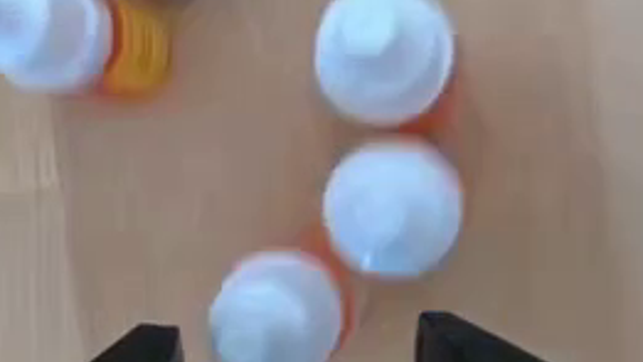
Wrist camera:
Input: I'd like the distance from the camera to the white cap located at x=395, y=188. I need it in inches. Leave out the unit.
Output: 3.7
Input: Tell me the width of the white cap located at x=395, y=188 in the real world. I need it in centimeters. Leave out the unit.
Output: 1.7
